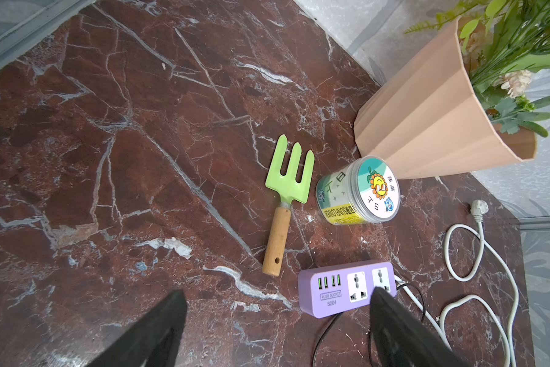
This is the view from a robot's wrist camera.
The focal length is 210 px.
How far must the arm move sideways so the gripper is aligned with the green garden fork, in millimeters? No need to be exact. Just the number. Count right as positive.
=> 28
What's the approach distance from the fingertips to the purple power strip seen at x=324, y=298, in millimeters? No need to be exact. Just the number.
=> 109
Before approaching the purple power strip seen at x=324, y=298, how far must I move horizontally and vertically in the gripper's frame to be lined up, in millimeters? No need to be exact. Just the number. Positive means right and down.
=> [62, 154]
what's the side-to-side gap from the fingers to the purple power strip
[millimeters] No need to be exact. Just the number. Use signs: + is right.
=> 62
